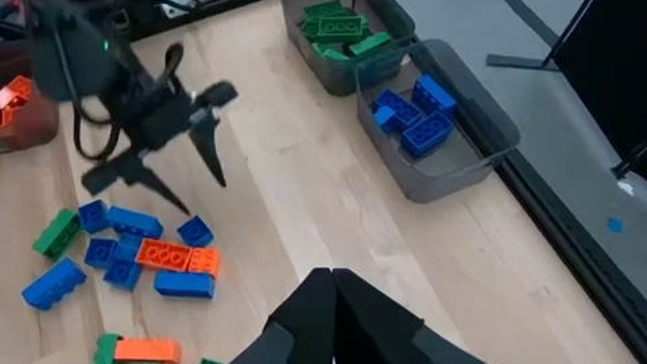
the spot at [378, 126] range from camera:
58.8 cm
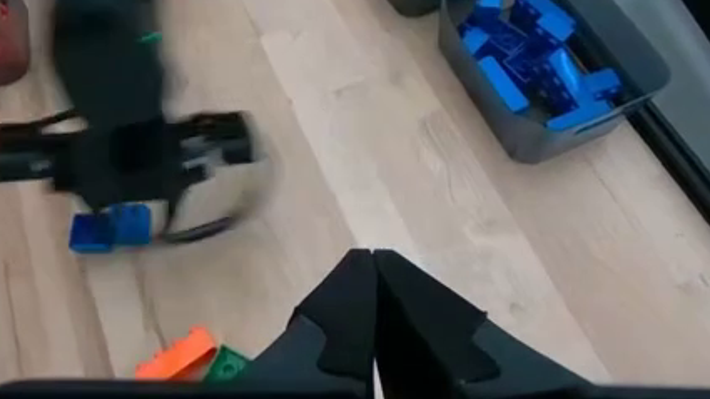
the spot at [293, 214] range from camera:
50.7 cm
